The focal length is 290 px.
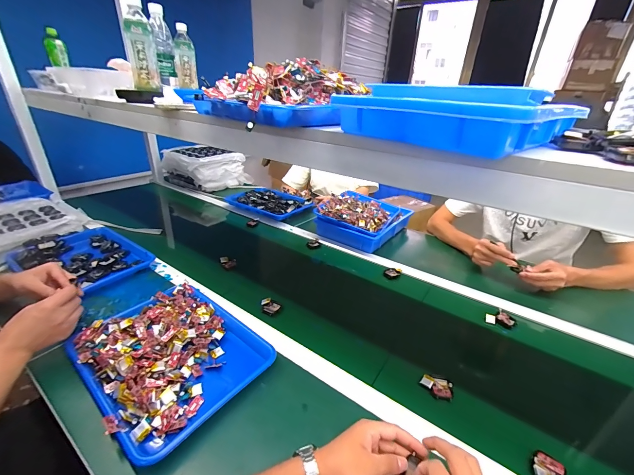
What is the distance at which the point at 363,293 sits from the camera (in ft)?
2.666

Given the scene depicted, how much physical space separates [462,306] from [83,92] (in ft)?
3.587

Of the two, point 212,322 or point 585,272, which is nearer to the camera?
point 212,322

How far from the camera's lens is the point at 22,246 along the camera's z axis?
2.655 ft

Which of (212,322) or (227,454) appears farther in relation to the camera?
(212,322)

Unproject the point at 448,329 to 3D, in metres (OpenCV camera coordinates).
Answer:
(0.483, 0.340, 1.071)

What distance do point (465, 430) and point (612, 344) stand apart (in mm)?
441

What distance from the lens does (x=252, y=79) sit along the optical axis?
41.3 centimetres

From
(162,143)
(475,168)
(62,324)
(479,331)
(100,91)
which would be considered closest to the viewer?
(475,168)

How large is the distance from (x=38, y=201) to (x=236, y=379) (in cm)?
105.5

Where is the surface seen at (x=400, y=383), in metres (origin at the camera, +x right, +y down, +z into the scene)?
(0.149, 0.260, 0.517)

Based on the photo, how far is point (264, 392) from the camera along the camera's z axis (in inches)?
19.19

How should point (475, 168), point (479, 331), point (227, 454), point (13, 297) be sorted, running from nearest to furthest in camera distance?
1. point (475, 168)
2. point (227, 454)
3. point (13, 297)
4. point (479, 331)

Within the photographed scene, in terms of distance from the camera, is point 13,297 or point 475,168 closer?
point 475,168

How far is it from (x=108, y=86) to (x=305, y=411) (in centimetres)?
87.4

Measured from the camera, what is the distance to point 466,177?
0.314 m

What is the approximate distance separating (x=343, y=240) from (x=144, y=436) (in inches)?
27.00

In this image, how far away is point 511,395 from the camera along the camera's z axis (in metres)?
0.947

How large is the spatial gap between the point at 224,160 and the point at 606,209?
51.36 inches

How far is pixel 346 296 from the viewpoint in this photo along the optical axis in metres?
0.809

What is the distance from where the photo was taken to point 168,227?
5.055ft

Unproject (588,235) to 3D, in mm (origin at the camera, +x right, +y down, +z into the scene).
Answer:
(858, -7, 918)

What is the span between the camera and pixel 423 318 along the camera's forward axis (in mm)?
1105
